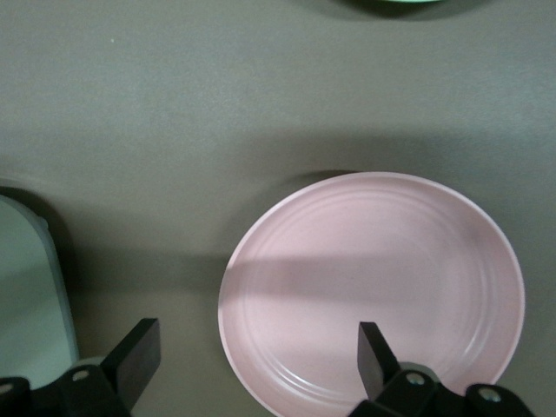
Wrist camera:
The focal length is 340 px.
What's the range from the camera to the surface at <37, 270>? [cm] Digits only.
21.2
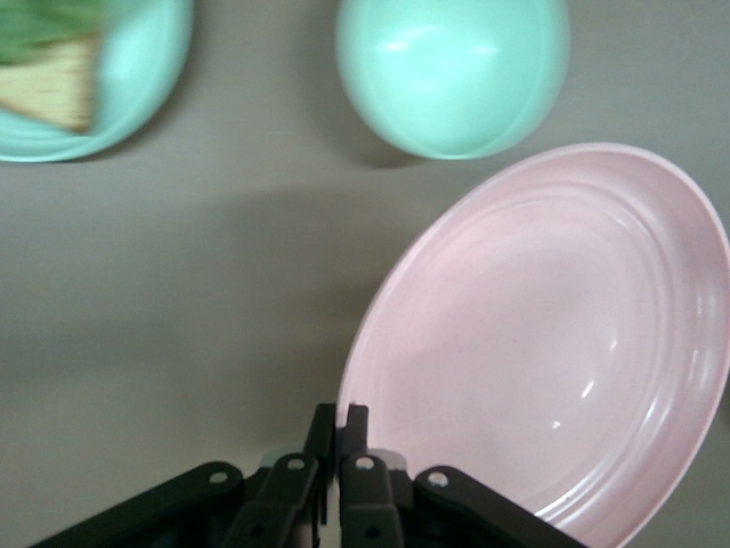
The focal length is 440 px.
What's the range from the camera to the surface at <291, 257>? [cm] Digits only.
33.4
